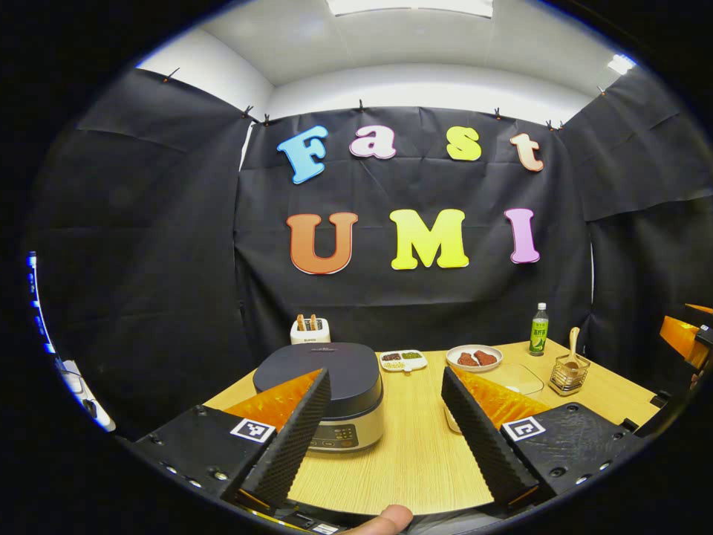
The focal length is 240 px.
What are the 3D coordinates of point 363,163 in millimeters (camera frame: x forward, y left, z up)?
(1003, -17, 543)

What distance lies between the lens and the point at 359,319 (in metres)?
0.98

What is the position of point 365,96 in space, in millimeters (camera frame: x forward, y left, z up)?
(1013, 5, 1093)

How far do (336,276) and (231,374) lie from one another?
744mm

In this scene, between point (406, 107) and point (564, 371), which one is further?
point (406, 107)

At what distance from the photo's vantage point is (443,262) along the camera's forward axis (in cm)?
94.8

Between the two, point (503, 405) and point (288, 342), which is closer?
point (503, 405)

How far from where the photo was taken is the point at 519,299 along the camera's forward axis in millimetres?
856

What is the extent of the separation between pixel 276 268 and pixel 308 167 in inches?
21.91

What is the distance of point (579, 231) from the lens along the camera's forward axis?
69.1 cm

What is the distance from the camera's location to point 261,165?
1.05 meters

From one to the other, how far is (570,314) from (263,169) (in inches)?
65.94

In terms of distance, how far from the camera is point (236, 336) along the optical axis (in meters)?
0.98

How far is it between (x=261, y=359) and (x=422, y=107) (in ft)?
5.48

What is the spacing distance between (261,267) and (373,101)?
114.5cm

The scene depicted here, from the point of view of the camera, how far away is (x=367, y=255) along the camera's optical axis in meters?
0.99

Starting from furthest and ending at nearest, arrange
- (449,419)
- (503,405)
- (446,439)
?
(449,419) → (446,439) → (503,405)

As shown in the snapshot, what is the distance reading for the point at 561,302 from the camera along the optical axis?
0.75 metres

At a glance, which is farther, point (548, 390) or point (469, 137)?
point (469, 137)

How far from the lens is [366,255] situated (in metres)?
0.99

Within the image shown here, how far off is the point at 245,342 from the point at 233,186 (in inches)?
33.64

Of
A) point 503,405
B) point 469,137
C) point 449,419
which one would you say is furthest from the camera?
point 469,137

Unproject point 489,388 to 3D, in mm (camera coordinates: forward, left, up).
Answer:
(97, -69, -74)
